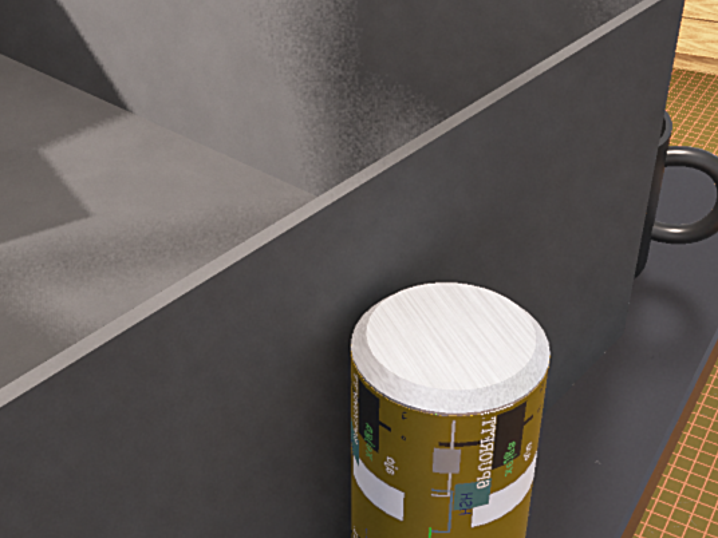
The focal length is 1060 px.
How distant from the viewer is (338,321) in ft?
0.951

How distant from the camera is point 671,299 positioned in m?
0.515

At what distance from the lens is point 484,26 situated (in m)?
0.460

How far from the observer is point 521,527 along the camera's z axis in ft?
1.000

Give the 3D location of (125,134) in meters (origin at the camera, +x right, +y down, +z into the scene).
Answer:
(-0.140, -0.081, 0.643)

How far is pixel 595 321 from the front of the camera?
456mm

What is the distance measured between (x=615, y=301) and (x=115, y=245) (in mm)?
252

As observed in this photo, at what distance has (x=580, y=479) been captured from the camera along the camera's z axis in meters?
0.418

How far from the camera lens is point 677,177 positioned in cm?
61.0

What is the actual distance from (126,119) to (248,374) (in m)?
0.426

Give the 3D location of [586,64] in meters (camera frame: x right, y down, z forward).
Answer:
(0.076, -0.068, 0.351)

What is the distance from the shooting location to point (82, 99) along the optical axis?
2.233 ft

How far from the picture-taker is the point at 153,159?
61.8 centimetres

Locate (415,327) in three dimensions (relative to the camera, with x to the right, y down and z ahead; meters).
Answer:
(0.015, 0.016, 0.283)
